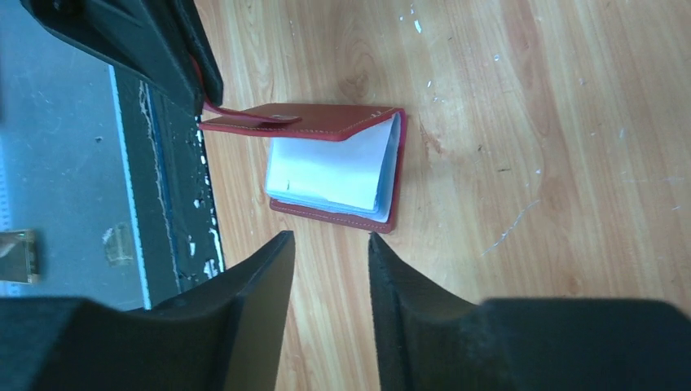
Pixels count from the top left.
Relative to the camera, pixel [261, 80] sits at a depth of 287mm.
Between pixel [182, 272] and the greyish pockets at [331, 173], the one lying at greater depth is pixel [182, 272].
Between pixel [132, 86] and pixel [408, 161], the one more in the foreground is pixel [408, 161].
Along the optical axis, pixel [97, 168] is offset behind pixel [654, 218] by 247mm.
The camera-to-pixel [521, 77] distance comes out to 193mm.
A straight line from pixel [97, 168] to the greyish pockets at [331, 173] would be 340mm long.
